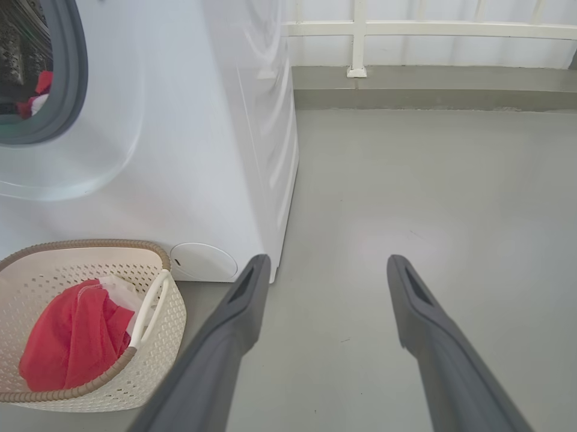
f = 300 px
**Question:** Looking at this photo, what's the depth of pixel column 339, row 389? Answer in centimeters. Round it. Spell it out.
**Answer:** thirty-nine centimetres

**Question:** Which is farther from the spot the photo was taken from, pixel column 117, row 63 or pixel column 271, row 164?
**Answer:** pixel column 271, row 164

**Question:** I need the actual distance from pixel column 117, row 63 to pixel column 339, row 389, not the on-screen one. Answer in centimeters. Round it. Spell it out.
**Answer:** forty-six centimetres

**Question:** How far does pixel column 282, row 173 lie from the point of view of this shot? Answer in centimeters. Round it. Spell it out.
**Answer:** fifty-five centimetres

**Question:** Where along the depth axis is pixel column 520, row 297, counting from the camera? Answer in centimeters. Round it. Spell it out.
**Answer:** forty-four centimetres

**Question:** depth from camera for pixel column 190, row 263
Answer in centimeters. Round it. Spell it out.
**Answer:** forty-nine centimetres

